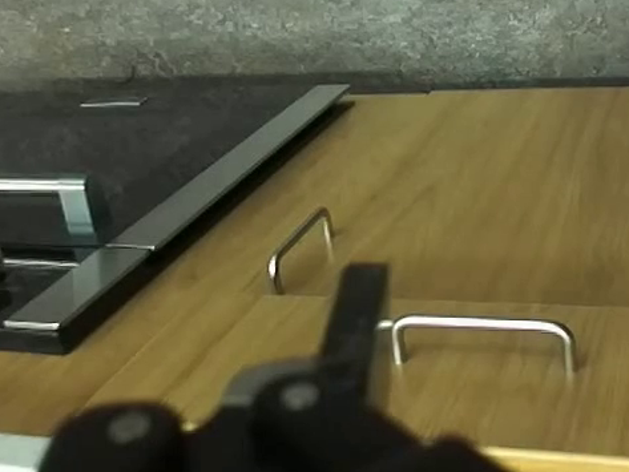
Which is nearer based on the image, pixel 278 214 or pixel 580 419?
pixel 580 419

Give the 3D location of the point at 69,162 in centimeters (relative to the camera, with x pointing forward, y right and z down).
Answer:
(106.8, -25.2, -7.8)

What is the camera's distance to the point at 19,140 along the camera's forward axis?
1.168 metres

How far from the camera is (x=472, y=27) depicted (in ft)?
4.131

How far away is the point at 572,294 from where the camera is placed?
27.07 inches

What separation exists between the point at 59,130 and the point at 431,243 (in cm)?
56.1

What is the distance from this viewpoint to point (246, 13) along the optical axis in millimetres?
1369

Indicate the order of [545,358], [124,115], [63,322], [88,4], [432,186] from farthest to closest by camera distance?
[88,4] > [124,115] > [432,186] > [63,322] > [545,358]

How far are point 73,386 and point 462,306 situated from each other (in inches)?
10.24

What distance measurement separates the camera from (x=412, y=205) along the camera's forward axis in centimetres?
88.8

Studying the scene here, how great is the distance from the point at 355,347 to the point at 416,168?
2.802ft

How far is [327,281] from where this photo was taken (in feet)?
2.523

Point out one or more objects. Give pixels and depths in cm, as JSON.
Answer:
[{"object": "bottom cabinet", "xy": [616, 198], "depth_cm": 82.7}, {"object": "oven", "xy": [5, 212], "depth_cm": 90.6}, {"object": "metal bar handle", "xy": [483, 323], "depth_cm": 56.0}]

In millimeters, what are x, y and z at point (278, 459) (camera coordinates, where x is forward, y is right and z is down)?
(112, -4, 25)

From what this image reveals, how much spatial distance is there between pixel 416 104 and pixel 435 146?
0.563 feet

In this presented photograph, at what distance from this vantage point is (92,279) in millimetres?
788

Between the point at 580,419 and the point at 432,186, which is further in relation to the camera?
the point at 432,186

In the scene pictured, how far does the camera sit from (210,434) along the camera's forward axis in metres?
0.122
